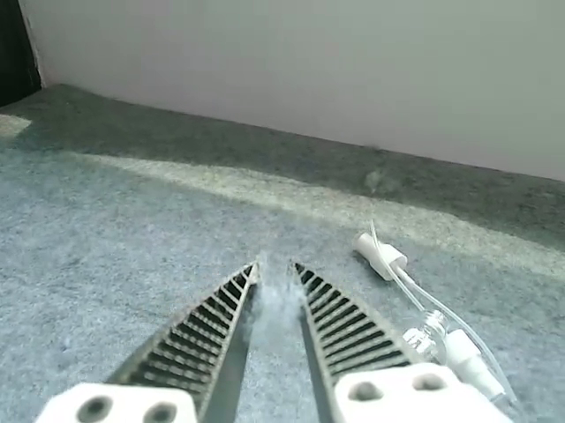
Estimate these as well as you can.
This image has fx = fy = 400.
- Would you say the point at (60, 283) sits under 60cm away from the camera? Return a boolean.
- True
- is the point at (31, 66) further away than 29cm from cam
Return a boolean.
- True
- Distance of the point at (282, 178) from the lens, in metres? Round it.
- 0.40m
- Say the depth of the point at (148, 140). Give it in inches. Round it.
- 18in
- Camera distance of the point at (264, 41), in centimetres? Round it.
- 43cm
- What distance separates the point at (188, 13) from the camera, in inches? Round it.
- 17in
